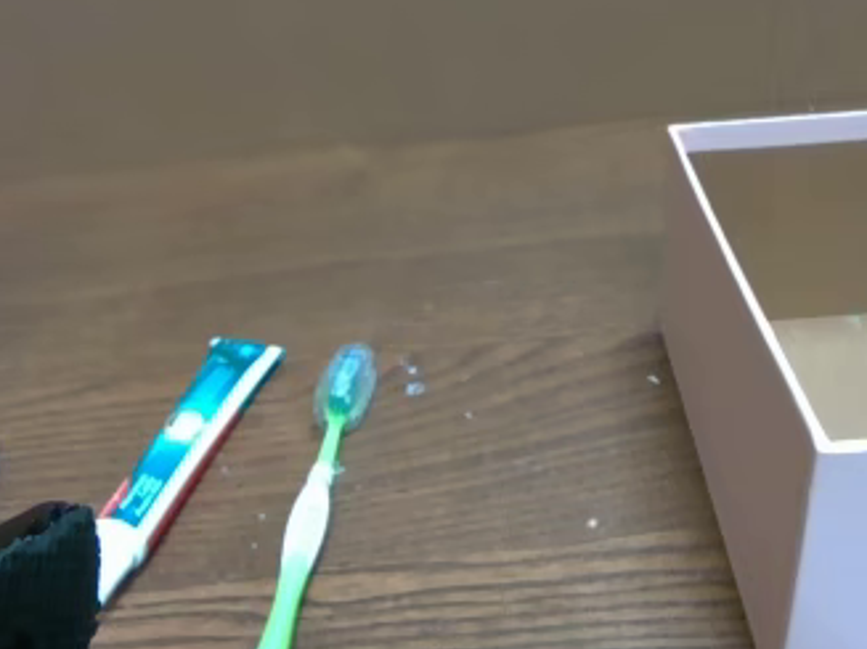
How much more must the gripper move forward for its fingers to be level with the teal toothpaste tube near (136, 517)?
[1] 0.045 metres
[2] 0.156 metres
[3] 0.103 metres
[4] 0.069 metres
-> 2
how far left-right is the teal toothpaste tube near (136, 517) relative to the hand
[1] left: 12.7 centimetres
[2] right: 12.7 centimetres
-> 1
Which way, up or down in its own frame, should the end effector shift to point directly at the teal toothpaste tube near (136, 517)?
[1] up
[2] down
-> 2
